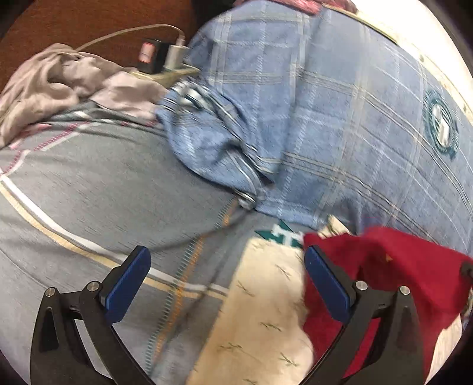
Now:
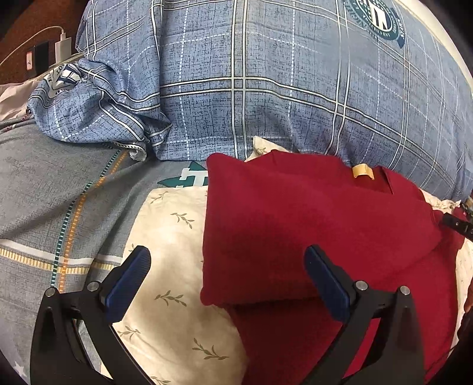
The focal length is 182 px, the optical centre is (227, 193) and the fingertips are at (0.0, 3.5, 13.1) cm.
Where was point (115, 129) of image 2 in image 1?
[239, 178]
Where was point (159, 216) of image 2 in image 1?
[262, 263]
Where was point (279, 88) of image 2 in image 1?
[363, 188]
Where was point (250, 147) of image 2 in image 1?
[325, 222]
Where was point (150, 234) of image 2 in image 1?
[254, 276]
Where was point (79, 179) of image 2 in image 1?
[207, 216]
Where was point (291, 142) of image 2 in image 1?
[354, 227]
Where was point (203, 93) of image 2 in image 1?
[311, 173]
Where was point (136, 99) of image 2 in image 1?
[260, 156]
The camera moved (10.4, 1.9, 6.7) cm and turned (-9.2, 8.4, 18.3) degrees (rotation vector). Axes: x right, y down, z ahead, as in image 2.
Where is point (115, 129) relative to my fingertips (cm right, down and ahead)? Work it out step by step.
Match in image 1: (239, 178)
Lens distortion: too large to triangulate
Estimated depth ≈ 18.2 cm
Right of the camera ≈ -13.8 cm
Down from the camera ≈ -7.8 cm
Offset = (right, down, depth) - fingertips = (-13.8, -7.8, 18.2) - (0.0, 3.5, 13.1) = (-13.8, -11.3, 5.1) cm
Between the fingers? no
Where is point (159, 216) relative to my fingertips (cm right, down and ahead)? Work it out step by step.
Match in image 1: (262, 263)
Lens distortion: too large to triangulate
Estimated depth ≈ 17.6 cm
Right of the camera ≈ -7.0 cm
Down from the camera ≈ 2.4 cm
Offset = (right, down, depth) - fingertips = (-7.0, 2.4, 17.6) - (0.0, 3.5, 13.1) = (-7.0, -1.1, 4.5) cm
Between the fingers? no
